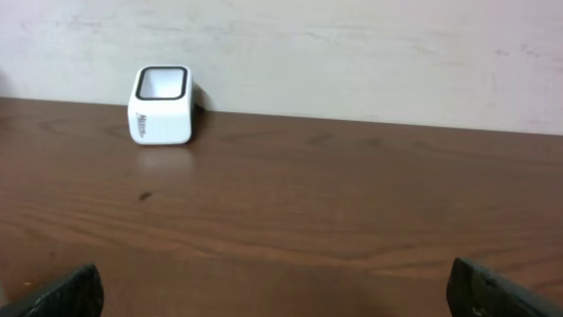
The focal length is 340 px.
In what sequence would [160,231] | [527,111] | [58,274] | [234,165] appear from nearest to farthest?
[58,274], [160,231], [234,165], [527,111]

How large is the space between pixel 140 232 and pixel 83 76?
1.346 ft

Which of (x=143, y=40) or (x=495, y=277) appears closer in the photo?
(x=495, y=277)

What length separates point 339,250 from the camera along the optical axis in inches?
13.06

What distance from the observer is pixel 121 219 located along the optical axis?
1.168 ft

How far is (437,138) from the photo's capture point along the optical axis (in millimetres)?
556

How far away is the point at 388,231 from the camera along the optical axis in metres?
0.358

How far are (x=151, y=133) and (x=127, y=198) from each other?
0.418 ft

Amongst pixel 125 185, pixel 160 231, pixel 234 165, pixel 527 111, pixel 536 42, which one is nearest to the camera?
pixel 160 231

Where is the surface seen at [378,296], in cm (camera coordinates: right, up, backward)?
(8.1, -11.5, -28.7)

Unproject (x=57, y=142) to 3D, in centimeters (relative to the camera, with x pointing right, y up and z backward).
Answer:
(-33.2, 2.4, -49.5)

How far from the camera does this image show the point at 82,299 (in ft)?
0.274

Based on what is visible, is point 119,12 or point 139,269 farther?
point 119,12

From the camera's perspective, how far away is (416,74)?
21.96 inches

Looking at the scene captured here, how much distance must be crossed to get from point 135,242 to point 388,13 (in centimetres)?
46.3

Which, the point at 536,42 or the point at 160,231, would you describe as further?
the point at 536,42

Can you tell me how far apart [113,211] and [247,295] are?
0.185 meters

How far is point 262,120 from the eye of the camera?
592mm

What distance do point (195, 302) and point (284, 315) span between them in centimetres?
7.3

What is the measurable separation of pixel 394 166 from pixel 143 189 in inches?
12.89

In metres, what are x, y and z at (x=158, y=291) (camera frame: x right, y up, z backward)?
(-0.104, -0.111, -0.281)

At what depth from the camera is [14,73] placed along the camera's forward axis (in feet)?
2.027

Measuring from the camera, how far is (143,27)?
21.93 inches
